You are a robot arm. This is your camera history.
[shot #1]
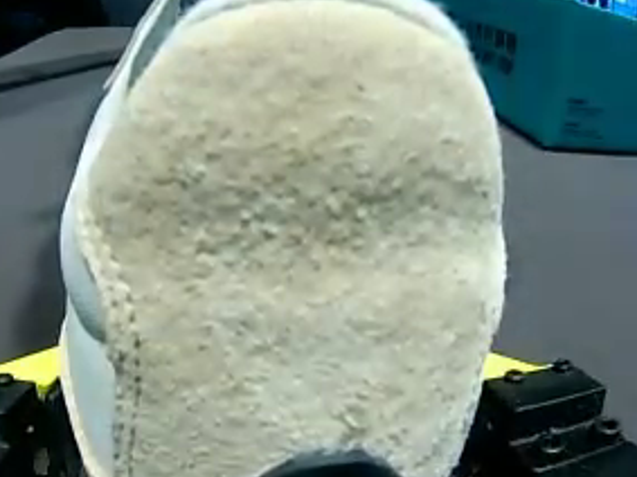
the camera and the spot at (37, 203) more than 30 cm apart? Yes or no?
no
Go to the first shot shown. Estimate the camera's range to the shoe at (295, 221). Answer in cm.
5
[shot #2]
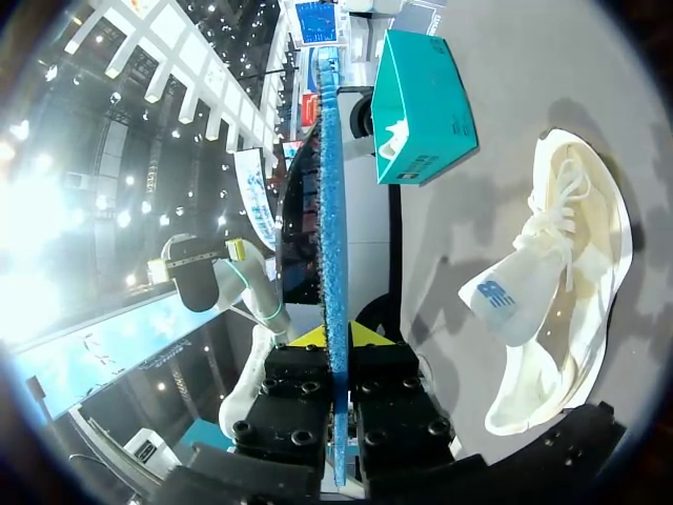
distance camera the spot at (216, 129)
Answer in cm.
546
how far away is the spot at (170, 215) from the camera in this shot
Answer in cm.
449
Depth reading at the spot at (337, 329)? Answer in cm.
7
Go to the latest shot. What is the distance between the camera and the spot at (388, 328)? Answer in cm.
263
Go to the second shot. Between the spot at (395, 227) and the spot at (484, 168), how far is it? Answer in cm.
236
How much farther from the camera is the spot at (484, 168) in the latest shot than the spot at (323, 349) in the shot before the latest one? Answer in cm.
26
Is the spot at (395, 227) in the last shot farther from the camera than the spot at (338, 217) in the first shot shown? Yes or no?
yes
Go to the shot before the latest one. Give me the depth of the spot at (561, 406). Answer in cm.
8
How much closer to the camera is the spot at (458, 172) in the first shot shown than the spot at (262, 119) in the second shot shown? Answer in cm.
659
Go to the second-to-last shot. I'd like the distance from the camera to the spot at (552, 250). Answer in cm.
25
